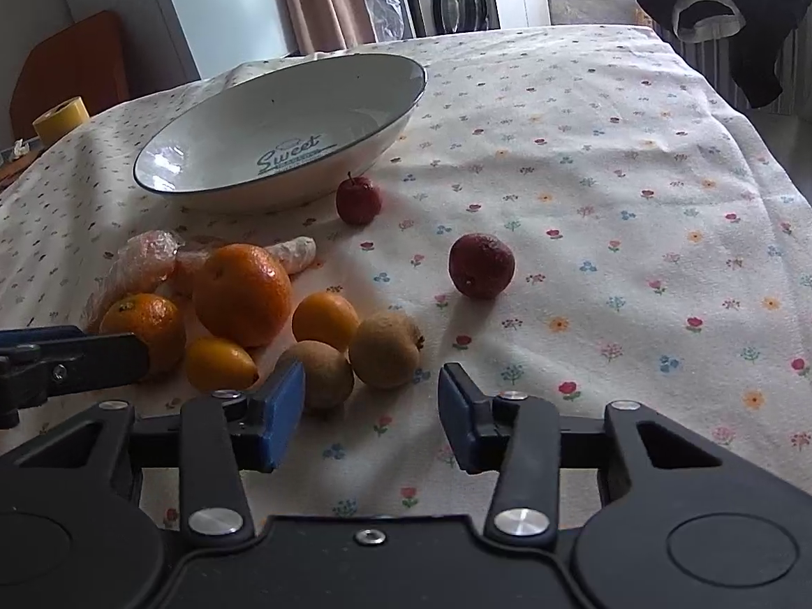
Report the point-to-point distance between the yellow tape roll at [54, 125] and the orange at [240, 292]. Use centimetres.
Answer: Around 57.0 cm
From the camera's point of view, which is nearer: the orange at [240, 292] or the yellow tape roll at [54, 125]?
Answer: The orange
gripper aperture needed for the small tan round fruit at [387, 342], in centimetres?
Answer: Around 2.6 cm
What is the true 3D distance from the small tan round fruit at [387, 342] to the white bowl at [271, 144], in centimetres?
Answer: Around 24.2 cm
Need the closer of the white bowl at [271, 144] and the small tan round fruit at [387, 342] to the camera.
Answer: The small tan round fruit
